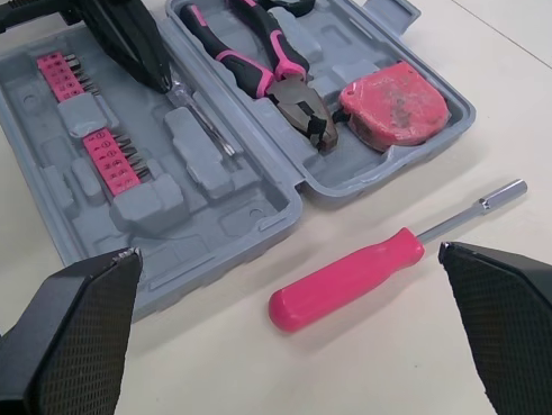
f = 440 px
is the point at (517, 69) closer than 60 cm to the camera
yes
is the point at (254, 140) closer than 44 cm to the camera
yes
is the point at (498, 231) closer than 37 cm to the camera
yes
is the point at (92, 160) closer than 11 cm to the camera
no
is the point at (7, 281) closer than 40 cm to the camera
yes
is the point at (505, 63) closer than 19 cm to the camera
no
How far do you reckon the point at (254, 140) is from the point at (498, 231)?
14.3 cm
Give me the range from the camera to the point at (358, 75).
28.6 cm
